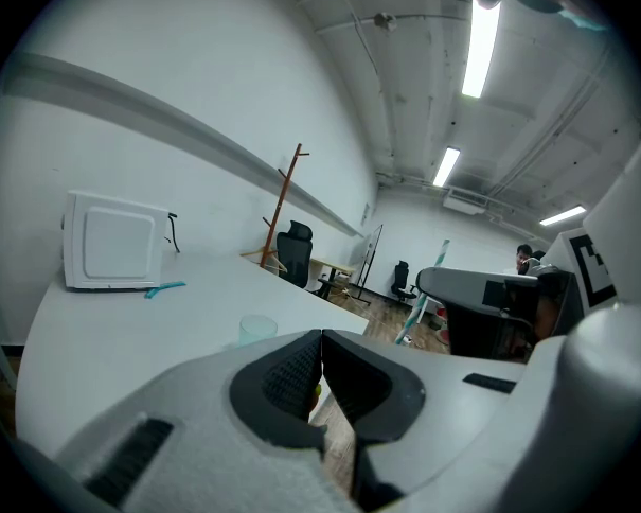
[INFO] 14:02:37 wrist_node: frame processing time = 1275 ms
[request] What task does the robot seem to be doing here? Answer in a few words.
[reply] Possibly tidying or handling tabletop items
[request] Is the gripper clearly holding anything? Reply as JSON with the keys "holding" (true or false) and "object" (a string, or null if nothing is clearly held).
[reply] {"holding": false, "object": null}
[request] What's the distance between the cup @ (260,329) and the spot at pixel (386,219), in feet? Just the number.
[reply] 15.5
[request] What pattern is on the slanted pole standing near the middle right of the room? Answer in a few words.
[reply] Teal and white stripes
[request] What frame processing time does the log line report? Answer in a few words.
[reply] 1275 ms
